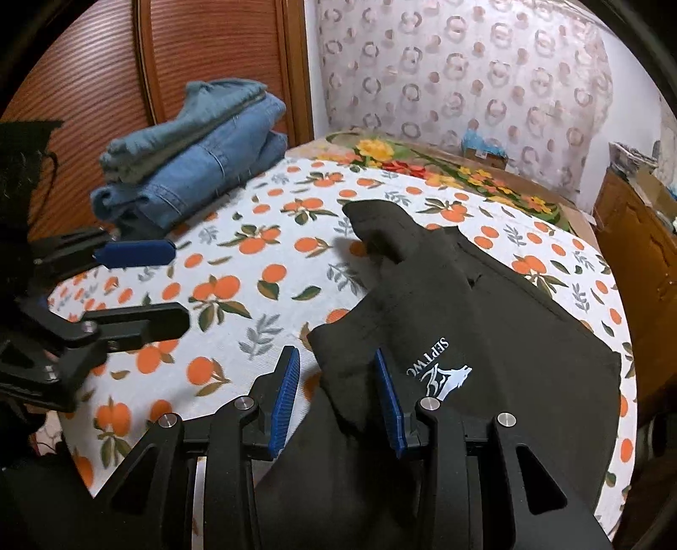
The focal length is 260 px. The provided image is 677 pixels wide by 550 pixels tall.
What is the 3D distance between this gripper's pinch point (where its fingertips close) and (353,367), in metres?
0.012

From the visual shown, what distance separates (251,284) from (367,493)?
0.552ft

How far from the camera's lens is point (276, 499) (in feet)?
0.307

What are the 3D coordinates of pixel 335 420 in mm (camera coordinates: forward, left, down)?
(126, 0, 67)

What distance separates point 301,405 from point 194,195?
0.221 meters

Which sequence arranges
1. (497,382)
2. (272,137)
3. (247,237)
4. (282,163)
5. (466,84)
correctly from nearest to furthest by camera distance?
1. (497,382)
2. (247,237)
3. (272,137)
4. (282,163)
5. (466,84)

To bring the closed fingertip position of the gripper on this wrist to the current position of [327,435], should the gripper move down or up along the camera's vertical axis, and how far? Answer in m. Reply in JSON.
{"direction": "down", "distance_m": 0.037}

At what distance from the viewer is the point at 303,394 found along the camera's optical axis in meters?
0.139

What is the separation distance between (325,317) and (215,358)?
8.0cm

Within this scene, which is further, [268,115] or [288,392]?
[268,115]

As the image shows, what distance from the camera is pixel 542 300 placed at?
17.0cm

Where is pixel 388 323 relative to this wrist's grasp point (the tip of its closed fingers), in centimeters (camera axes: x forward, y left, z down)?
(2.1, -2.9, -1.8)

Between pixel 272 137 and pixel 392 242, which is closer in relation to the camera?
pixel 392 242

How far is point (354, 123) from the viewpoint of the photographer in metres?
1.822

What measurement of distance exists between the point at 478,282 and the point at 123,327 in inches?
8.60

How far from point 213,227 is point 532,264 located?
337 mm

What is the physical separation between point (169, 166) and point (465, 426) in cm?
31.8

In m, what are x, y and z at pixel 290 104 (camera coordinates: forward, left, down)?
(1.046, 0.216, -0.904)

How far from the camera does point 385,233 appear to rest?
19.6 cm

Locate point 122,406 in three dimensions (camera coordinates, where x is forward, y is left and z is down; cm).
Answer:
(12.9, 15.0, 8.2)

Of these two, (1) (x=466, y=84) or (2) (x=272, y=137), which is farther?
(1) (x=466, y=84)

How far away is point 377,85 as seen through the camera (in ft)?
4.951

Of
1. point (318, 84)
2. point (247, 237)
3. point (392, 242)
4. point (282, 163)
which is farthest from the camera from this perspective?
point (318, 84)

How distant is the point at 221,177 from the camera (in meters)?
0.246

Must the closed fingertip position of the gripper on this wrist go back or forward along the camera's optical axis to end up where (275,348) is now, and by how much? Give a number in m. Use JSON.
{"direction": "forward", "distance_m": 0.037}

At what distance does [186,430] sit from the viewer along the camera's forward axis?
66 millimetres

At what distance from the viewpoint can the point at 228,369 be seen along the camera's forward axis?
0.511 ft
